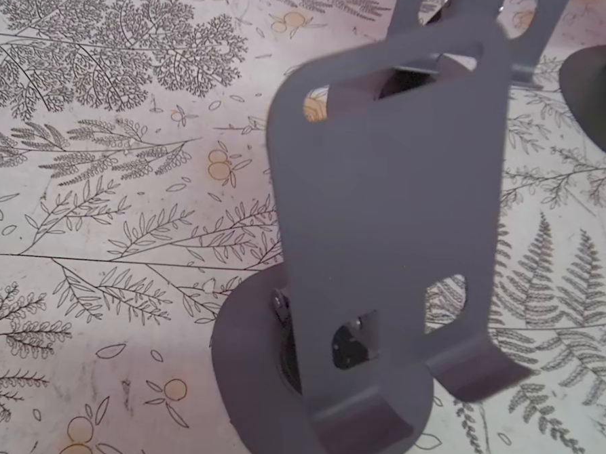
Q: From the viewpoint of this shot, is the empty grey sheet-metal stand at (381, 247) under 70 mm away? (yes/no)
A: No
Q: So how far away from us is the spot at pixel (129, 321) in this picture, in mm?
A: 172 mm
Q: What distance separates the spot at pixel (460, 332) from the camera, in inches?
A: 5 in
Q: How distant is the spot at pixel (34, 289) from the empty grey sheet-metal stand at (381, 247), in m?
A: 0.14 m
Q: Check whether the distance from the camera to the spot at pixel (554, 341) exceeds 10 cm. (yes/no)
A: Yes
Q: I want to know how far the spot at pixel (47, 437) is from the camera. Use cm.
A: 14 cm
